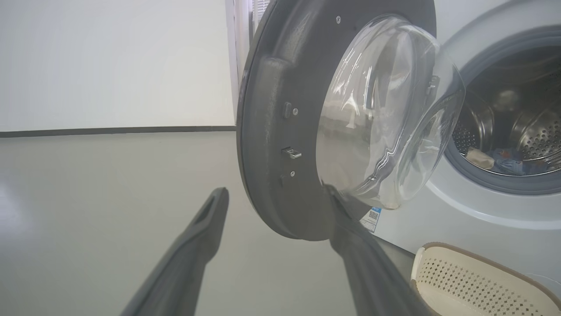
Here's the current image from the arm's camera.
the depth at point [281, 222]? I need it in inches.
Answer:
Along the camera's viewing axis, point [281, 222] is 11.2 inches out.
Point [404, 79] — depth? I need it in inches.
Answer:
Seen from the camera, point [404, 79] lies at a depth of 10.4 inches.
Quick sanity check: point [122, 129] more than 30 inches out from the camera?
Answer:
yes
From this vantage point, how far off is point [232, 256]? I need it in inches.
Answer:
The depth of point [232, 256] is 26.4 inches.
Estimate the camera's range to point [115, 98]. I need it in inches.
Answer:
The camera is separated from point [115, 98] by 59.9 inches.
